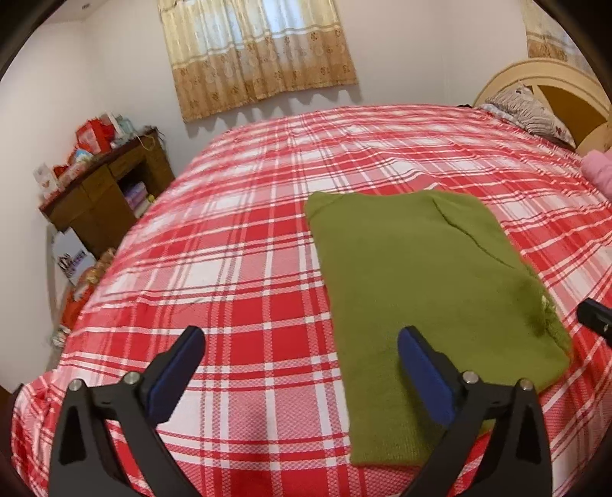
[request] How far is it from point x=182, y=228 over to point x=325, y=80? (in m) Answer in a sentence.
[reply] The distance is about 1.745 m.
[request] How far away from the viewer does point x=328, y=101 sit? (in m) Tell me briefly.
[reply] 1.572 m from the camera.
[request] Work out how far point x=446, y=85 is from point x=338, y=117. (in m) Tell me briefly.
[reply] Roughly 1.588 m.
[request] From this vantage point, how far off is point x=227, y=133? (in m) Tell me briefly.
[reply] Maybe 1.005 m.
[request] How far from point x=227, y=133 is point x=264, y=260? (in m) Tell me briefly.
[reply] 1.018 m or so.
[request] Is point x=325, y=80 nearer the camera than point x=264, y=260 is?
[reply] No.
[request] Camera distance of point x=182, y=228? (in m) Tell me briefly.
[reply] Estimated at 0.367 m.
